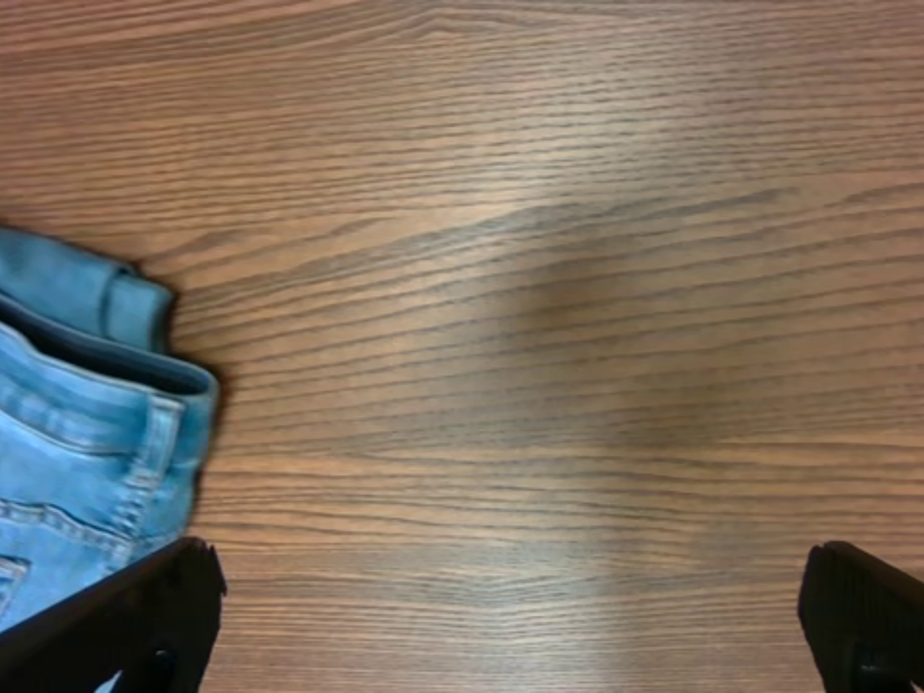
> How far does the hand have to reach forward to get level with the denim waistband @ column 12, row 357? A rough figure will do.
roughly 8 inches
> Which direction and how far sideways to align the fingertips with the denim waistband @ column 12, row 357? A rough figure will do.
left by 10 inches
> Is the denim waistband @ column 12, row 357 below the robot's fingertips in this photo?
no
